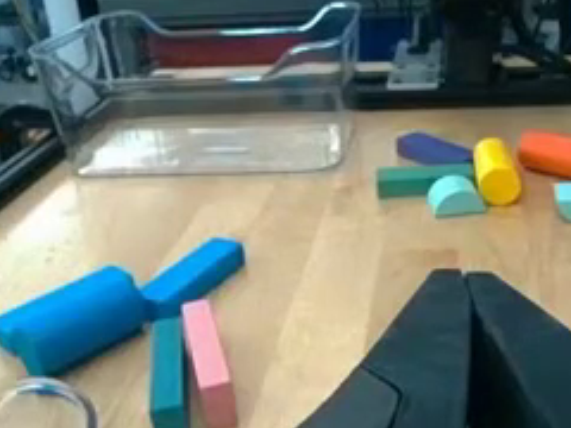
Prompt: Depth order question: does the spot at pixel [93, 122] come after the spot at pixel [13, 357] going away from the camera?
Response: yep

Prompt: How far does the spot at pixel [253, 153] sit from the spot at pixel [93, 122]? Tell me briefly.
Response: Around 151 millimetres, point to point.

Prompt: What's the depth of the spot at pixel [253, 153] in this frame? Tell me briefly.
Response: Approximately 633 millimetres.

